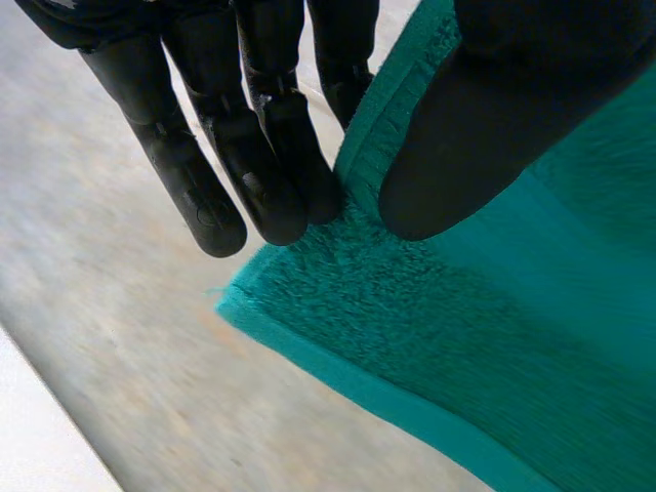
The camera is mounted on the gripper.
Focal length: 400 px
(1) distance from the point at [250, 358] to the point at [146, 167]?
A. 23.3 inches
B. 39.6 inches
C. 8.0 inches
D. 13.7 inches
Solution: D
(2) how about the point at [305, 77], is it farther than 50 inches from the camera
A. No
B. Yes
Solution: A
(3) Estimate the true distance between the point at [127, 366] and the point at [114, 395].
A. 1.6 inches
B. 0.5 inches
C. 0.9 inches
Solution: A
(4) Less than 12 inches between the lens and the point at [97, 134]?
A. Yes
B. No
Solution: B
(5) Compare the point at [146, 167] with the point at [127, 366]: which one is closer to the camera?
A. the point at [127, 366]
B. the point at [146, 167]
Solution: A
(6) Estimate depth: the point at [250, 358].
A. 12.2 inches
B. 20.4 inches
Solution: B
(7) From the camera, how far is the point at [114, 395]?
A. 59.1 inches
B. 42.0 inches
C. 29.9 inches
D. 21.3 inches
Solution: D
